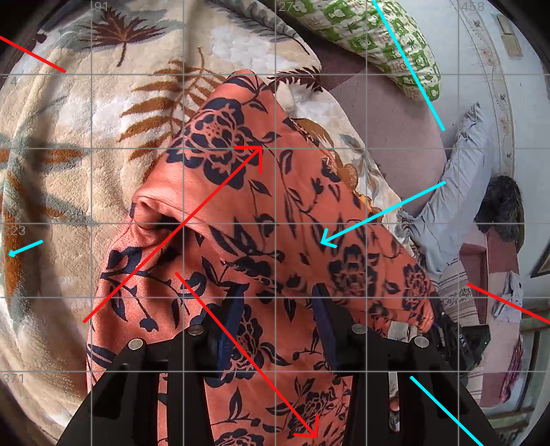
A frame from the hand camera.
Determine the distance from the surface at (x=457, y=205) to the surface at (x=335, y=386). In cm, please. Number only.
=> 55.8
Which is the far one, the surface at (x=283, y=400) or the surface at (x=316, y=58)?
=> surface at (x=316, y=58)
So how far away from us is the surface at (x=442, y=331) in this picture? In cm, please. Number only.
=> 19.8
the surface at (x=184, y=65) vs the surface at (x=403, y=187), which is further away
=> surface at (x=403, y=187)
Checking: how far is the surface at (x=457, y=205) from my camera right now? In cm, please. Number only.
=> 43.5
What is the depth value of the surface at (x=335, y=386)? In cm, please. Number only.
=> 21.7
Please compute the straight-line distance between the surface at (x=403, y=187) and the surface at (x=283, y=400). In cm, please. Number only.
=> 55.4
